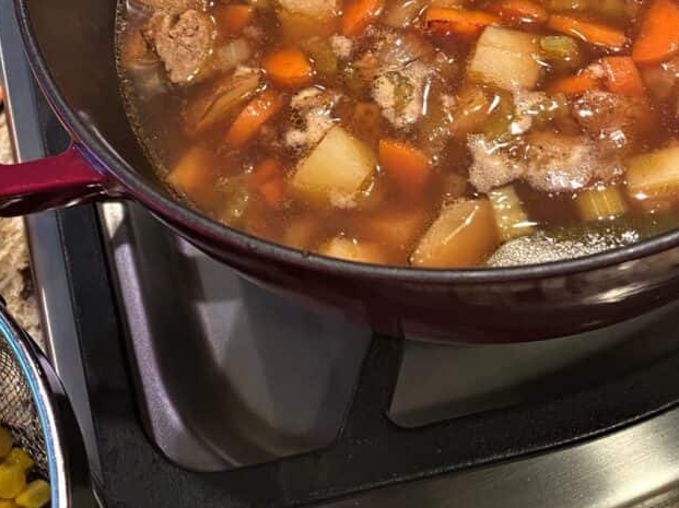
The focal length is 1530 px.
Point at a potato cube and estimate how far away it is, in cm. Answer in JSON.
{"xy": [458, 237], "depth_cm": 49.0}
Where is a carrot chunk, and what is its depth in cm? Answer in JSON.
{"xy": [588, 31], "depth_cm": 53.4}
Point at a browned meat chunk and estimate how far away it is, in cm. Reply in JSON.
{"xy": [560, 163], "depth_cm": 50.2}
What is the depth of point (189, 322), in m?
0.530
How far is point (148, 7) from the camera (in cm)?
57.3
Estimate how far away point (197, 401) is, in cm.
51.2
